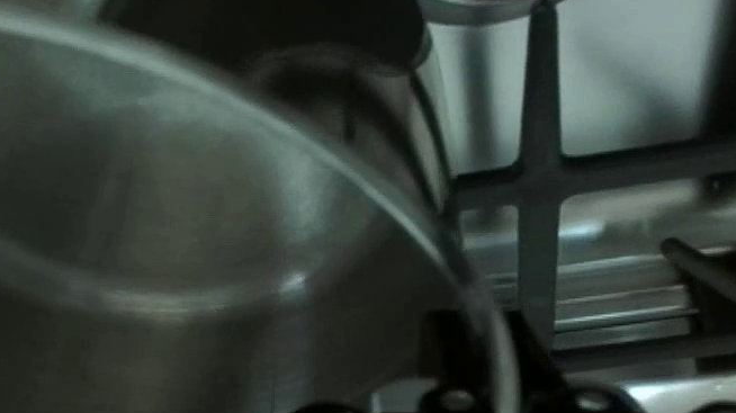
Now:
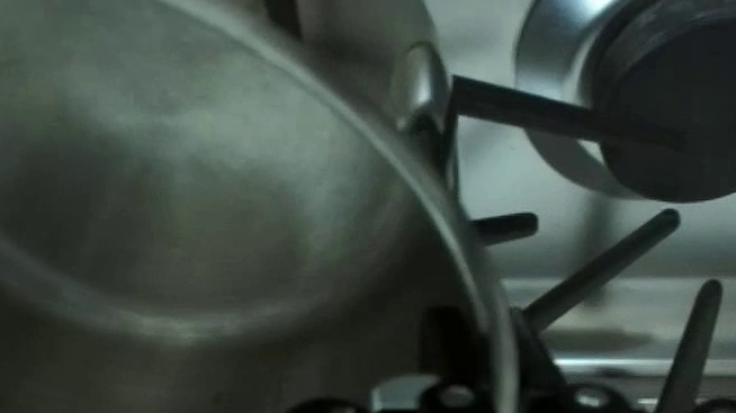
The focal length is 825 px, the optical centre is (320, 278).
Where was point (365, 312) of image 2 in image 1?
moved
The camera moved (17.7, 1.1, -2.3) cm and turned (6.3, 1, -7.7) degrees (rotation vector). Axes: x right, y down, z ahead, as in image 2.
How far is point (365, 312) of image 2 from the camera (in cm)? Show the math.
In image 1: it moved, so can't triangulate
Depth by eye ≈ 21.1 cm
